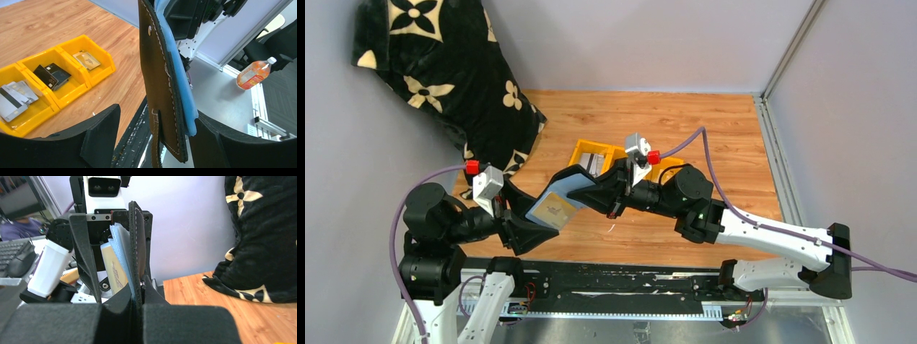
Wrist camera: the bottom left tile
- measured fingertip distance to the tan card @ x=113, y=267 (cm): 4.2
